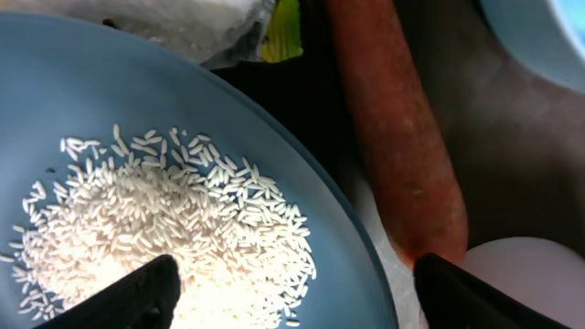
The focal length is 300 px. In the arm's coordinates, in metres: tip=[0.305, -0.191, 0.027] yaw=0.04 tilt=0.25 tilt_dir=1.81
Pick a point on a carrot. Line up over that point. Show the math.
Carrot: pixel (417, 193)
Spot straight below the gripper: (294, 234)
Error right in the picture: about 0.039 m
Error up in the picture: about 0.024 m
Picture right, in the arm's axes = (cos(yaw), sin(yaw)) = (cos(0.04), sin(0.04)) = (0.999, 0.040)
Picture up, in the arm's axes = (-sin(yaw), cos(yaw)) = (-0.040, 0.999)
Move = error right * picture right + error up * picture up = 0.039 * (0.999, 0.040) + 0.024 * (-0.040, 0.999) = (0.038, 0.026) m
Target = tip + move = (0.305, -0.191) + (0.038, 0.026) = (0.343, -0.165) m
Distance to move = sqrt(0.038^2 + 0.026^2) = 0.046 m
Already lined up (within 0.02 m)? 0.046 >= 0.02, so no
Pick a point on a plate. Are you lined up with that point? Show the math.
Plate: pixel (90, 79)
Spot straight below the gripper: (294, 234)
Error right in the picture: about -0.067 m
Error up in the picture: about 0.060 m
Picture right, in the arm's axes = (cos(yaw), sin(yaw)) = (cos(0.04), sin(0.04)) = (0.999, 0.040)
Picture up, in the arm's axes = (-sin(yaw), cos(yaw)) = (-0.040, 0.999)
Move = error right * picture right + error up * picture up = -0.067 * (0.999, 0.040) + 0.060 * (-0.040, 0.999) = (-0.069, 0.057) m
Target = tip + move = (0.305, -0.191) + (-0.069, 0.057) = (0.236, -0.134) m
Distance to move = sqrt((-0.069)^2 + 0.057^2) = 0.089 m
Lined up (within 0.02 m)? 0.089 >= 0.02, so no
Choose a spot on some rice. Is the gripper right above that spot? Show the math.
Rice: pixel (141, 210)
Spot straight below the gripper: (294, 234)
Error right in the picture: about -0.063 m
Error up in the picture: about 0.010 m
Picture right, in the arm's axes = (cos(yaw), sin(yaw)) = (cos(0.04), sin(0.04)) = (0.999, 0.040)
Picture up, in the arm's axes = (-sin(yaw), cos(yaw)) = (-0.040, 0.999)
Move = error right * picture right + error up * picture up = -0.063 * (0.999, 0.040) + 0.010 * (-0.040, 0.999) = (-0.063, 0.007) m
Target = tip + move = (0.305, -0.191) + (-0.063, 0.007) = (0.242, -0.184) m
Distance to move = sqrt((-0.063)^2 + 0.007^2) = 0.063 m
Lined up (within 0.02 m)? 0.063 >= 0.02, so no
